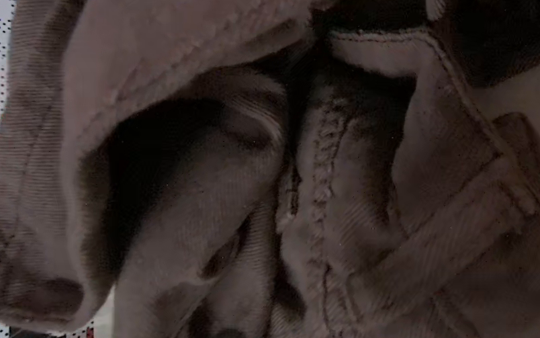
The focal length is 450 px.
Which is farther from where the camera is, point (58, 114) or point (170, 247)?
point (58, 114)

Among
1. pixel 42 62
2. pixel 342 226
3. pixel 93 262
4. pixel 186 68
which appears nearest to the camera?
pixel 186 68

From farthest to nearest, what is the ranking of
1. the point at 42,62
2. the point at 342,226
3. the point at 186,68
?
the point at 42,62
the point at 342,226
the point at 186,68

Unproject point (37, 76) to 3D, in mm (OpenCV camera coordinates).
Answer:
(-78, -32, 194)

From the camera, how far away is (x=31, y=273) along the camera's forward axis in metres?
0.213

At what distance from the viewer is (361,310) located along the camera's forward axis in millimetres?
118

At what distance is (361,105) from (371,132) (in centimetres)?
1.1

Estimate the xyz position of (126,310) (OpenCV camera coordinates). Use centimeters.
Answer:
(-4.2, 4.2, 17.7)

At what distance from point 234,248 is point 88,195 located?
2.10 inches

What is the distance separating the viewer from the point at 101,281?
0.172 meters

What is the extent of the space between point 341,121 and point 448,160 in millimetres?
46

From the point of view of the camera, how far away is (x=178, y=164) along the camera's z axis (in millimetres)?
165

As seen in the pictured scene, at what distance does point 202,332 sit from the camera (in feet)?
0.629

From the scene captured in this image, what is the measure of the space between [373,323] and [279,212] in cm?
6.3

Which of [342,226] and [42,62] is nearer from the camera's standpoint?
[342,226]

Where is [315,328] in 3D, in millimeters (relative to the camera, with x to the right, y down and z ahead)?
(14, 42, 137)

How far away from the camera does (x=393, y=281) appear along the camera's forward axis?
4.34 inches

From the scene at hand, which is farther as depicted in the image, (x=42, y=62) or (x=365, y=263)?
(x=42, y=62)

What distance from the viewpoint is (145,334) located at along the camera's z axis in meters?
0.179

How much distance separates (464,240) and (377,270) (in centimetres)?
2.5

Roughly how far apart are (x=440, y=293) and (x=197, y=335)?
11.2 cm

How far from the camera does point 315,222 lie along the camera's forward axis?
13.9cm

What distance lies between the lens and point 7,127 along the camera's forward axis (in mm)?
203
